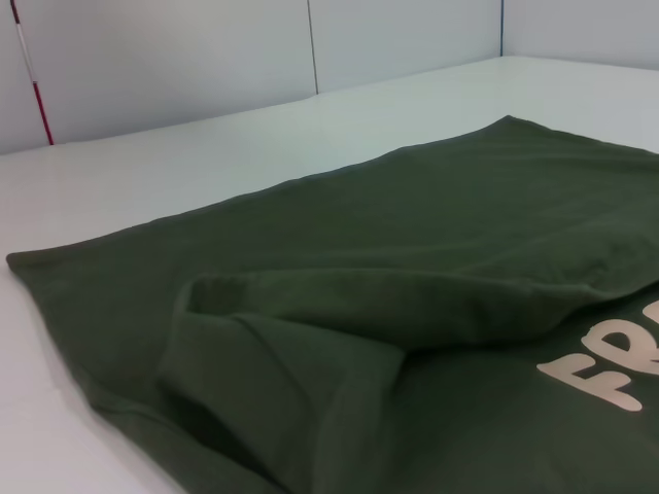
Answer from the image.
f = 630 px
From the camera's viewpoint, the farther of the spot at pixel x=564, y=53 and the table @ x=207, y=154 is the spot at pixel x=564, y=53.
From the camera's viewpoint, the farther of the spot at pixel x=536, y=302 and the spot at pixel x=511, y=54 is the spot at pixel x=511, y=54.
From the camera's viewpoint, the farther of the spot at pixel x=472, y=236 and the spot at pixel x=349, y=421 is the spot at pixel x=472, y=236.
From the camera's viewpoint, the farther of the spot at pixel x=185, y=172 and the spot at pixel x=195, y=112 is the spot at pixel x=195, y=112.
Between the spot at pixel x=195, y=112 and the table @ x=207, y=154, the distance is 0.21m.
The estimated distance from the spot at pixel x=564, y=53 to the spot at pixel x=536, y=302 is 0.88m.
